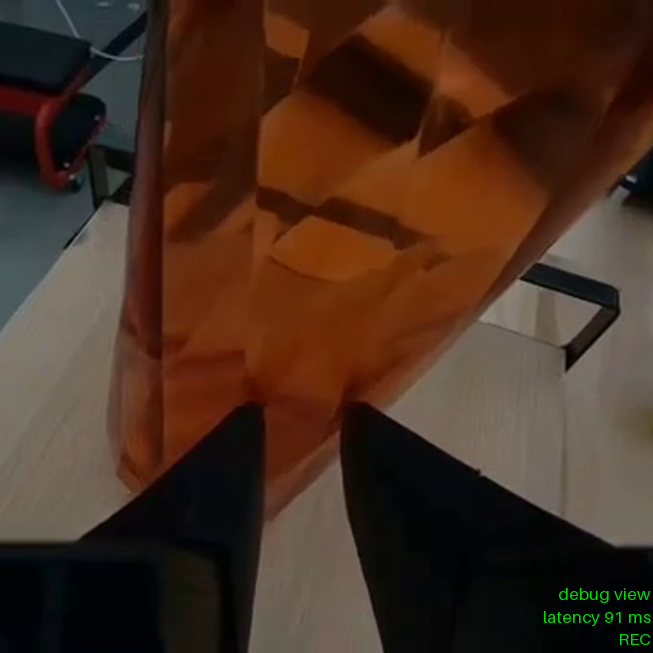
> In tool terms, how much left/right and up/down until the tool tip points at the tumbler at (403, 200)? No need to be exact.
Right 1 cm / up 4 cm.
